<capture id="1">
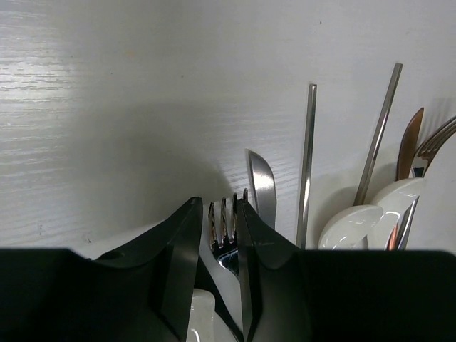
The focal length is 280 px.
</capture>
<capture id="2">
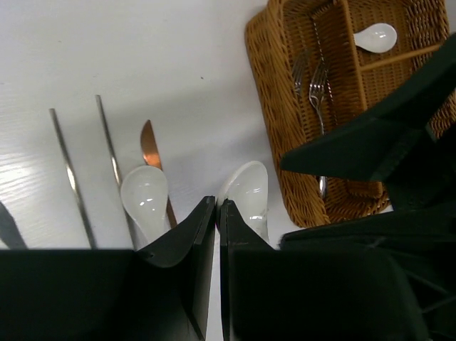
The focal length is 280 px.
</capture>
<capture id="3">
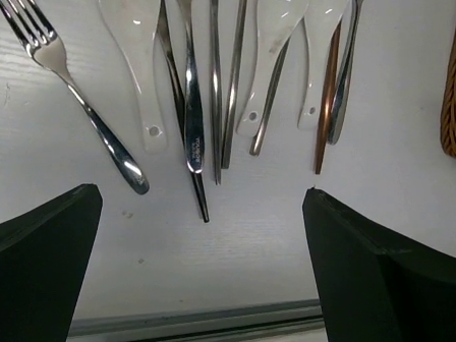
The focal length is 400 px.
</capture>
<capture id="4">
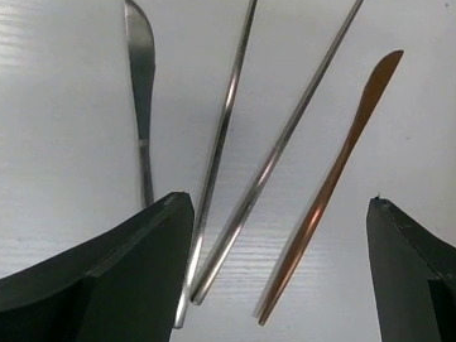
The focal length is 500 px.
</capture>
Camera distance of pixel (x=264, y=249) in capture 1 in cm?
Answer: 8.1 centimeters
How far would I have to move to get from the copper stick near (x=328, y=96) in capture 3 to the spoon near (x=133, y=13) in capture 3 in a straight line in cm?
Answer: 18.0 centimeters
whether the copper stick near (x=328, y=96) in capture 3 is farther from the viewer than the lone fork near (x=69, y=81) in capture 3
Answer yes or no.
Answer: yes
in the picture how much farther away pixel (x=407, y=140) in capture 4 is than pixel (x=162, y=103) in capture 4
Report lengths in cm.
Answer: 6.2 centimeters
